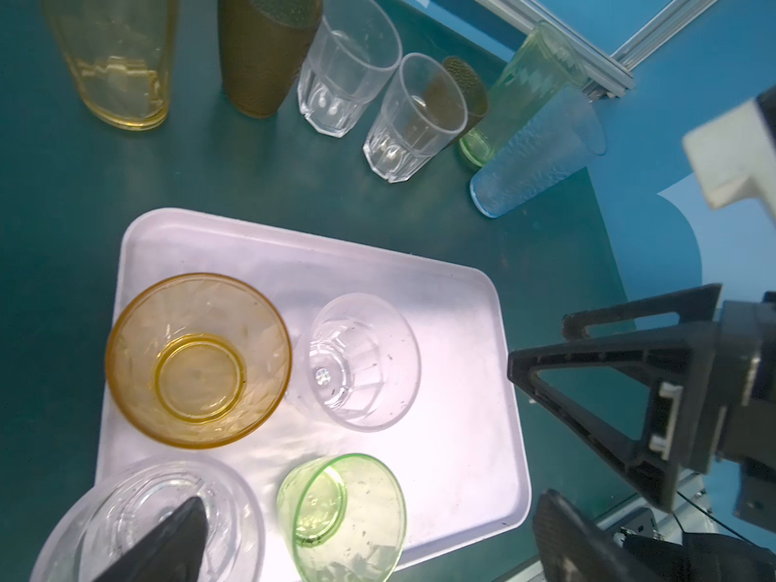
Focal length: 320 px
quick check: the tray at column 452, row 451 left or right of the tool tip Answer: right
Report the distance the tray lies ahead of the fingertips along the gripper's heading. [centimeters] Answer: about 17.5 centimetres
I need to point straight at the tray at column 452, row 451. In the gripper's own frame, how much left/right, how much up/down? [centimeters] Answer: right by 8.5 centimetres, down by 17.0 centimetres
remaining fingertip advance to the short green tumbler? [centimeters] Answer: about 11.4 centimetres
